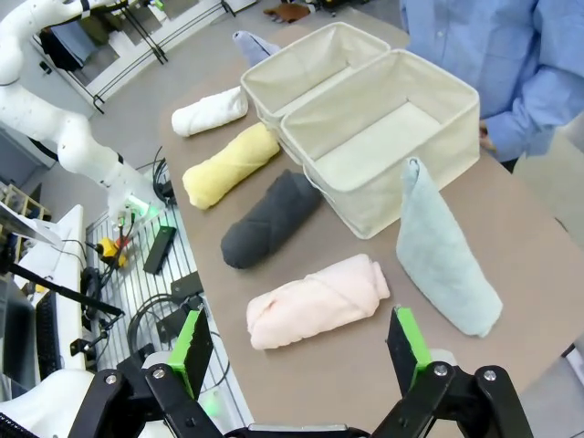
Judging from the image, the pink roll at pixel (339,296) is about 21.0 centimeters long.
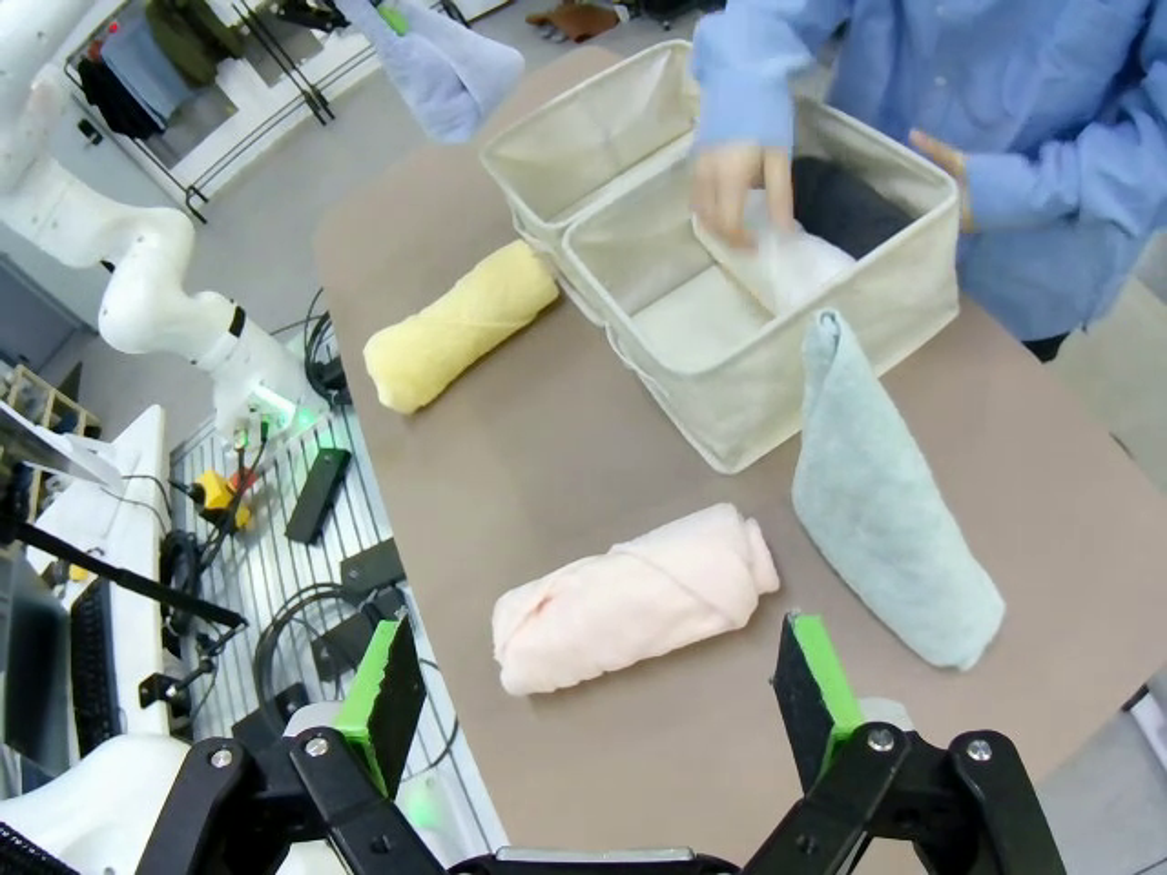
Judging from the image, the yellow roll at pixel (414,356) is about 21.8 centimeters long.
